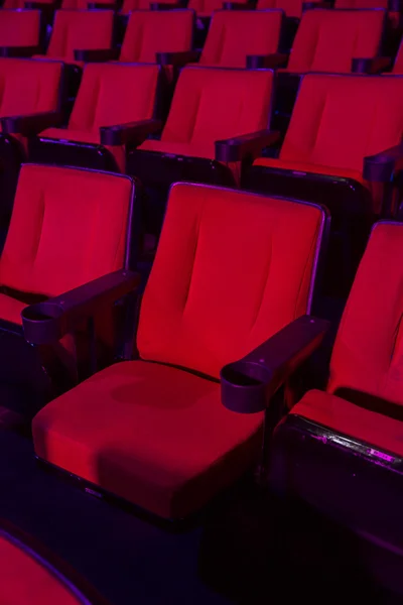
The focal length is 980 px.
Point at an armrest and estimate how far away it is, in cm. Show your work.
Position in the image: (75, 307)
Edges: (24, 333), (138, 274)
Apparent size = sqrt((138 - 24)^2 + (333 - 274)^2) = 128 px
Real size: about 36.1 cm
Distance from the camera = focal length * real size / apparent size = 980 * 36.1 / 128 = 276.4 cm
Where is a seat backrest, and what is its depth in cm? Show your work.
Position in the image: (218, 272)
Edges: (153, 359), (290, 202)
Apparent size = sqrt((290 - 153)^2 + (359 - 202)^2) = 208 px
Real size: about 62.4 cm
Distance from the camera = focal length * real size / apparent size = 980 * 62.4 / 208 = 294.0 cm
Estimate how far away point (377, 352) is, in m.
2.690
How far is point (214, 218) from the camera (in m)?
2.953
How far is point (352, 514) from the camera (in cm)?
234.1
